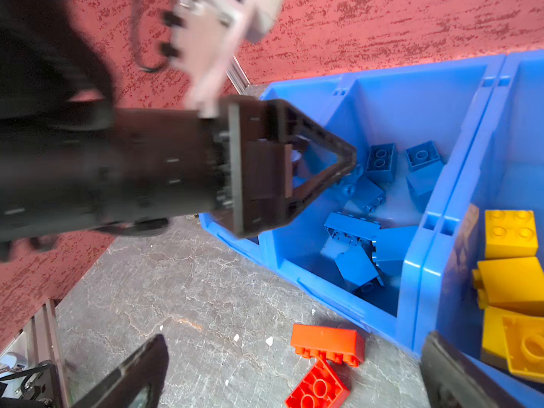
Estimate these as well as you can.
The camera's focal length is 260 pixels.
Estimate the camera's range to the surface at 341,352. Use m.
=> The depth is 0.223 metres.
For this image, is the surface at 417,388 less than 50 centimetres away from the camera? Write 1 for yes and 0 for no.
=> 1
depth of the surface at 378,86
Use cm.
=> Estimated at 29.7 centimetres.
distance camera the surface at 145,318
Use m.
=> Looks like 0.428 metres.
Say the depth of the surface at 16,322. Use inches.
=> The depth is 24.0 inches.
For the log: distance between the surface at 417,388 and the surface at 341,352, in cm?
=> Best guess: 6.6 centimetres.
